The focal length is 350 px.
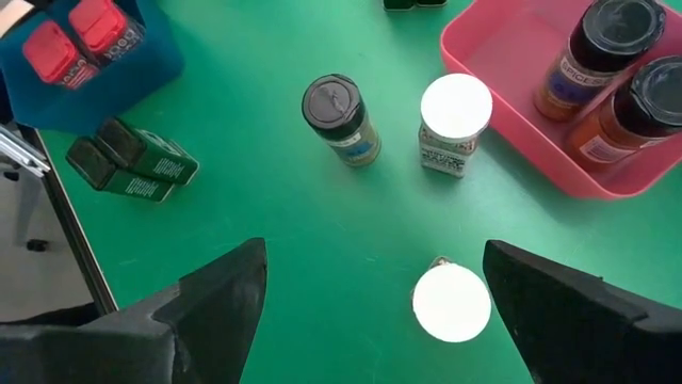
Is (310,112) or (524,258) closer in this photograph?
(524,258)

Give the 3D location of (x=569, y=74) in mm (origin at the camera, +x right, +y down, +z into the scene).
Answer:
(161, -86, 246)

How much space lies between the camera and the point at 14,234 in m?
1.548

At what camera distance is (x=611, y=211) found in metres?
0.290

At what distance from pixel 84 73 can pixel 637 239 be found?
0.559 m

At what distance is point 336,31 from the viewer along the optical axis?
383 millimetres

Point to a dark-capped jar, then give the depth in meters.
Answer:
(341,117), 0.246 meters

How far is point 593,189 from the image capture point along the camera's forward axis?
0.811 ft

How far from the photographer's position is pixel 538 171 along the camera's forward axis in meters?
0.309

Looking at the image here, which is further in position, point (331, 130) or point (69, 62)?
point (69, 62)

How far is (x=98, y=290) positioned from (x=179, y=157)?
0.190 m

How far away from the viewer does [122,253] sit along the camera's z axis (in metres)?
0.398

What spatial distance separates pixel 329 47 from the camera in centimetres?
38.1

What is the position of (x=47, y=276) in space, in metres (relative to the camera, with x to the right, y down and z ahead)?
(-1.279, 0.357, 1.468)

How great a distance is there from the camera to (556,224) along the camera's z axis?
0.977 ft

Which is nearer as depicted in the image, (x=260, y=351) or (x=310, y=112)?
(x=310, y=112)

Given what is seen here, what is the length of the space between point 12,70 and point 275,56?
0.328 meters

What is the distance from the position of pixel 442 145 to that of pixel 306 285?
19.0 cm
